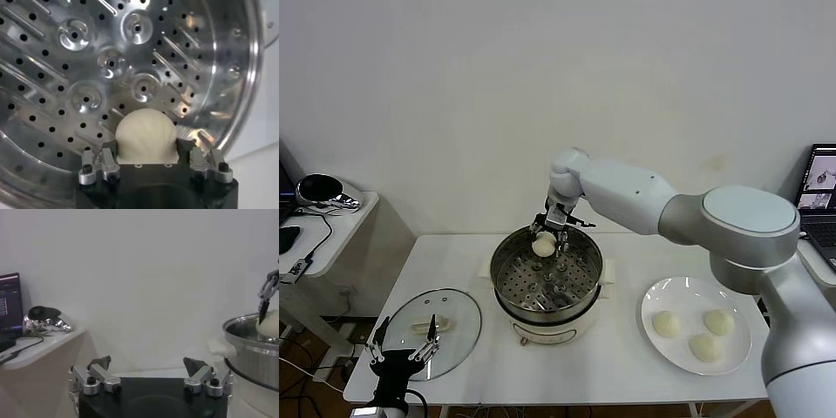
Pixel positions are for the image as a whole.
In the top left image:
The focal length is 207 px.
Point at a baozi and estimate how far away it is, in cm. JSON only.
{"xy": [145, 134], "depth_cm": 22.8}
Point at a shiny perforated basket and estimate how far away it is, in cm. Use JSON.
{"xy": [62, 72], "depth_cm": 23.1}
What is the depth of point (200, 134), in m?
0.269
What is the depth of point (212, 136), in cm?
25.5
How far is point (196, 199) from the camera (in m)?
0.132
